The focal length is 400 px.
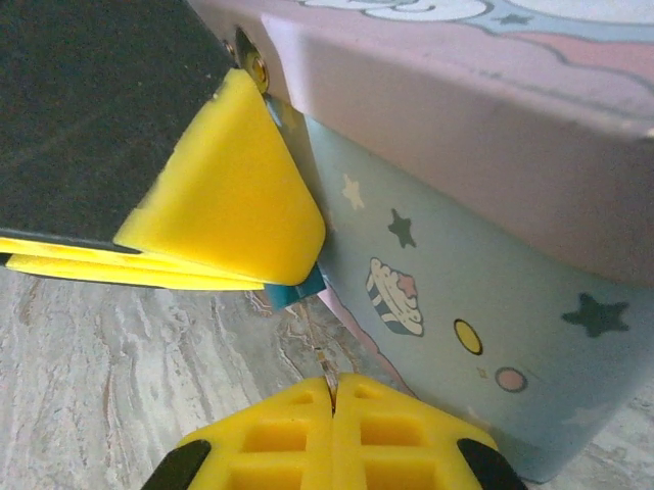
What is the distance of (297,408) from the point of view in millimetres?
74

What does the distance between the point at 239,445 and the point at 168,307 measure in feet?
0.431

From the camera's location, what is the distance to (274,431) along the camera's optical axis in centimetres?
7.3

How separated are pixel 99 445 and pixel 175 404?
3.3 cm

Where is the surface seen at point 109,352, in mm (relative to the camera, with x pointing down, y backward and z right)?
(48, -176, -98)

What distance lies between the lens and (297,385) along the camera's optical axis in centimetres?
8.5

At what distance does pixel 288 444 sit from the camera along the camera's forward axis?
0.074 metres

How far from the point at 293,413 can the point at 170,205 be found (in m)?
0.043

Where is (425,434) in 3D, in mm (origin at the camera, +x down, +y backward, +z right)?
(32, -66, 16)

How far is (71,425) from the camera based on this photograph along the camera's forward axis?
16.0cm

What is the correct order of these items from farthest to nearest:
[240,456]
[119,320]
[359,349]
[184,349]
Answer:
[119,320], [184,349], [359,349], [240,456]

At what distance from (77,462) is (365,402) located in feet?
0.445

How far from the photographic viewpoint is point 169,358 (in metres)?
0.165

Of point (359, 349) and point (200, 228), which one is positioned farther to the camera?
point (359, 349)

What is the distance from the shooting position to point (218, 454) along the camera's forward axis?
6.1cm

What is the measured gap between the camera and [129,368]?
6.62 inches

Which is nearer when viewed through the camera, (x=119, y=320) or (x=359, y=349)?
(x=359, y=349)
